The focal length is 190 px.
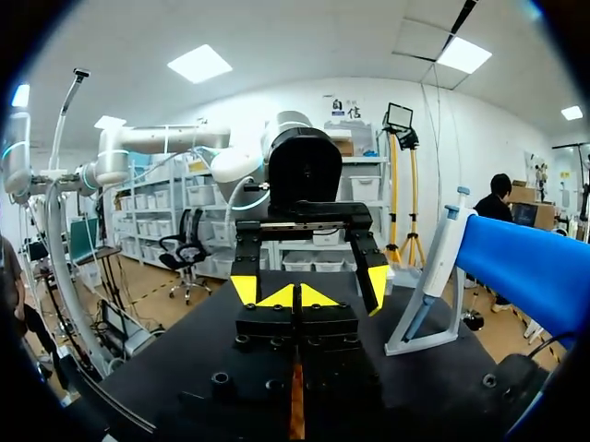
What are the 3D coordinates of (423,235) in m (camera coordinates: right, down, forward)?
(1.628, 0.199, 2.087)

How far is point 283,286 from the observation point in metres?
0.609

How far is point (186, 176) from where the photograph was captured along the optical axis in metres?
2.128

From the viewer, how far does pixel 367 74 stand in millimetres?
1890

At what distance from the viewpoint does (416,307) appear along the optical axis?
0.249 m

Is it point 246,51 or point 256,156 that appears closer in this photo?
point 256,156

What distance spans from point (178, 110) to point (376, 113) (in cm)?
314.4

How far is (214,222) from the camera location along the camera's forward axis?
2069 mm

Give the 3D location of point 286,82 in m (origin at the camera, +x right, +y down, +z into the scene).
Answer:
(-0.124, -1.905, 2.195)

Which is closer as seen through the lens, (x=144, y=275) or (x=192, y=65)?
(x=192, y=65)

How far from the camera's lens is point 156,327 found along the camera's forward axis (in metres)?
1.195

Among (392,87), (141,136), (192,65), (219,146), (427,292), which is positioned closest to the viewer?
(427,292)

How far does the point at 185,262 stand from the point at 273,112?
210.4cm

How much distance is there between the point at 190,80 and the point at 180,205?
1.700 metres

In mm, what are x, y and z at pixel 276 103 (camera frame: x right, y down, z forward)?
(-254, -1567, 2267)

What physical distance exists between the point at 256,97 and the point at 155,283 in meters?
2.906

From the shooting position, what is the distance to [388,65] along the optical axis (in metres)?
1.613

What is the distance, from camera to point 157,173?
2.261 meters

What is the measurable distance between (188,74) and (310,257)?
2692 millimetres

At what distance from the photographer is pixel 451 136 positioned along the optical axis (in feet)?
6.016

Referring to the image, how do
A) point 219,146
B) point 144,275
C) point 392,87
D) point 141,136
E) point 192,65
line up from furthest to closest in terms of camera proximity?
point 144,275 → point 392,87 → point 192,65 → point 219,146 → point 141,136

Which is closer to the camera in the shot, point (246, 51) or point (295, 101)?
point (246, 51)

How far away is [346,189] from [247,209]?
5.410 ft
